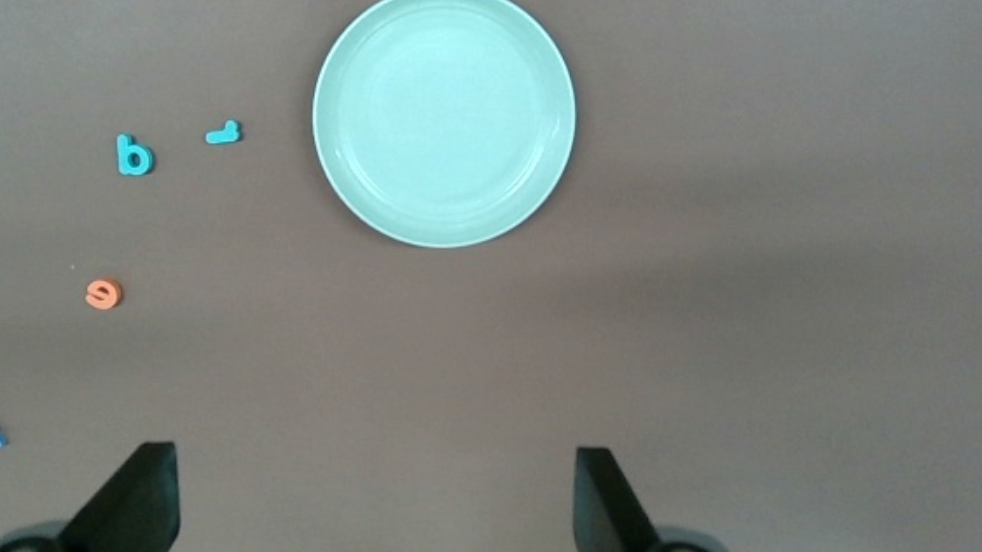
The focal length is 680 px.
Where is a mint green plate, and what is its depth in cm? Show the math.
Location: (444, 95)
Edges: (313, 117), (573, 117)
Size in pixels = 573 - 313 = 260 px
Actual size ≈ 19.7 cm
Distance = focal length * actual size / size in pixels = 680 * 19.7 / 260 = 51.5 cm
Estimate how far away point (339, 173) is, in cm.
52.7
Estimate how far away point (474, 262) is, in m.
0.561
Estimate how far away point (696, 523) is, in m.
0.614
